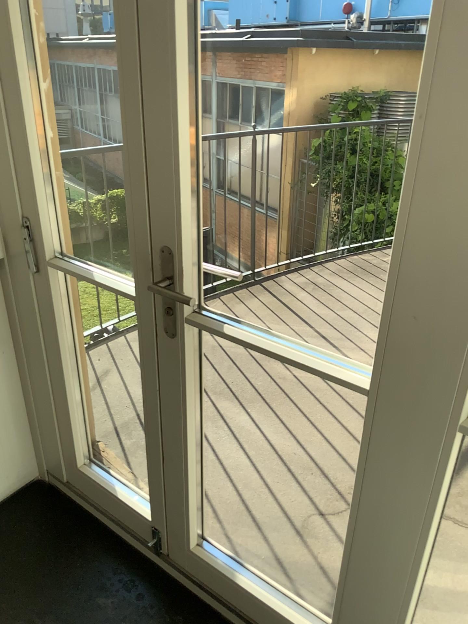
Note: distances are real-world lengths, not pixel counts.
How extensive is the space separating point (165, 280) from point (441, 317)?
0.62 metres

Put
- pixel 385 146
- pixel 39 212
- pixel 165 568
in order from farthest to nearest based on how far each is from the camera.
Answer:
1. pixel 385 146
2. pixel 165 568
3. pixel 39 212

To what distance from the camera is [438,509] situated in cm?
100

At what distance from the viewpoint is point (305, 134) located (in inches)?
117

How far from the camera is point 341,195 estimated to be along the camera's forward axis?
355cm

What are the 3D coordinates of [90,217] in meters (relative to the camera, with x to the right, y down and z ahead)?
(-0.52, -0.34, 1.87)

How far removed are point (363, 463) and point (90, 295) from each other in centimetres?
134

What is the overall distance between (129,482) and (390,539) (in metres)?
1.22

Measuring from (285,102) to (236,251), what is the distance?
2.68ft

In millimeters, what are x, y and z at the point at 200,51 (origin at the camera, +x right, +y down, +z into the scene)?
(-143, -1053, 2105)

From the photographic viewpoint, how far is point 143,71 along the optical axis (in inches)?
39.9

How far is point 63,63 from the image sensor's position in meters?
1.62

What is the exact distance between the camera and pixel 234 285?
9.38ft

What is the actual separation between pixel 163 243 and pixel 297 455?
4.24 ft

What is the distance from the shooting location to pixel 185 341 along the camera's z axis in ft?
4.15

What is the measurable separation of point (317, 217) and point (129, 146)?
2.39 metres

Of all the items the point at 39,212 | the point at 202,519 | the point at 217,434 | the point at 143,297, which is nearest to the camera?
the point at 143,297

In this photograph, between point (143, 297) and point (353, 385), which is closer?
point (353, 385)

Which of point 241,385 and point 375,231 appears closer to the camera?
point 241,385

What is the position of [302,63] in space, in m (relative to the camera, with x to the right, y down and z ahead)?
(0.36, -1.31, 2.75)

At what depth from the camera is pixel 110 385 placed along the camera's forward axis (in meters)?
2.21

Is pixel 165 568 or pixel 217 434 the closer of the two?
pixel 165 568

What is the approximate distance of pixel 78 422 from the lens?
5.82 ft
